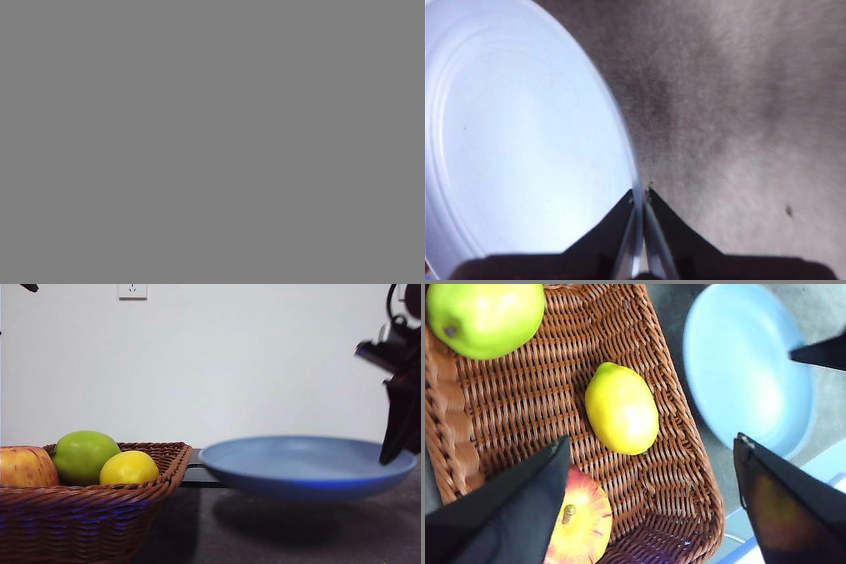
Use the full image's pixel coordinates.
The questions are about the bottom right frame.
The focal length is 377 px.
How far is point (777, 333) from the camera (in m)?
0.50
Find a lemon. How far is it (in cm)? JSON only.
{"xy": [621, 407], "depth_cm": 29.3}
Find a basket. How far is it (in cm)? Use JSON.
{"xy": [672, 445], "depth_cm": 33.3}
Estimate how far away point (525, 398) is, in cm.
30.3
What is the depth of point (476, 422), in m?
0.28
